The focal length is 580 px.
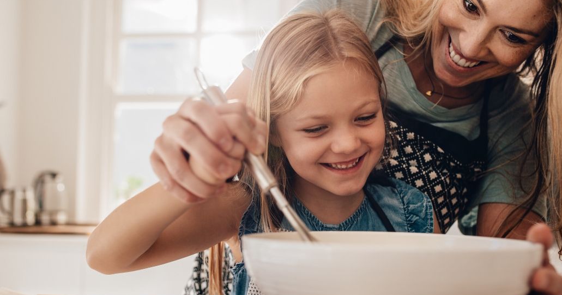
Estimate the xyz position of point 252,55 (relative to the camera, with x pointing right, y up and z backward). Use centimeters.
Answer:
(-5, 17, -106)

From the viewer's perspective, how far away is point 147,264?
83cm

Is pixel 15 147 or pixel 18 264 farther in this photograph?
pixel 15 147

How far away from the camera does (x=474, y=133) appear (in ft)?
3.75

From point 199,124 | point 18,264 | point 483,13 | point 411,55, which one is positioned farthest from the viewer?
point 18,264

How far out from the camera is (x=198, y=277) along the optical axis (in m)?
1.17

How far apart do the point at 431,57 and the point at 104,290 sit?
178cm

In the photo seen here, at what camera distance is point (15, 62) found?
9.64ft

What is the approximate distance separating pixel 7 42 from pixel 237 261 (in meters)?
2.34

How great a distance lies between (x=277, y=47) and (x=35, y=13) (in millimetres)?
2372

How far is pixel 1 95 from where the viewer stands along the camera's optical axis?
2843 mm

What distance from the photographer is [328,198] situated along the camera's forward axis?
101 centimetres

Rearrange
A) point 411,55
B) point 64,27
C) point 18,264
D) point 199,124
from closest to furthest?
point 199,124 → point 411,55 → point 18,264 → point 64,27

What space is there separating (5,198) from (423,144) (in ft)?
7.54

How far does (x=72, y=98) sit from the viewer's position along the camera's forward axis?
289 centimetres

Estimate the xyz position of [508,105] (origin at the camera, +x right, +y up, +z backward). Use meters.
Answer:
(0.46, 0.09, -1.16)

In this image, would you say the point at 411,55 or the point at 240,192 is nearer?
the point at 240,192

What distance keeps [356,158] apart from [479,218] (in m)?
0.36

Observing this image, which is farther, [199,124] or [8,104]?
[8,104]

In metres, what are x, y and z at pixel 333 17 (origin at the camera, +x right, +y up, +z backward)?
(0.09, 0.23, -1.05)

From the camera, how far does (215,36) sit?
2916 millimetres

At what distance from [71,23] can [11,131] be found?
0.61m

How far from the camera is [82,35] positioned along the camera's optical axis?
9.43ft
